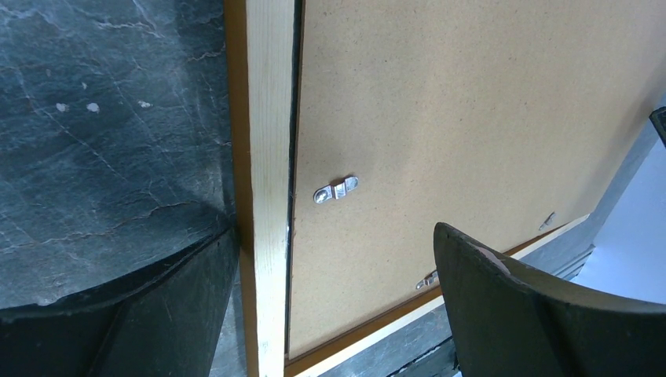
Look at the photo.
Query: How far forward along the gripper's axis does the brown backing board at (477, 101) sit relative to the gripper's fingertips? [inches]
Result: 3.4 inches
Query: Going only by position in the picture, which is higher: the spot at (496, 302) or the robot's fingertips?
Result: the robot's fingertips
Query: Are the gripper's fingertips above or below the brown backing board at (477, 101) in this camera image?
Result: below
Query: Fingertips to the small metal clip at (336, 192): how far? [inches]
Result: 1.0 inches
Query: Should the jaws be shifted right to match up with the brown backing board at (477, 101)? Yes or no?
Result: yes
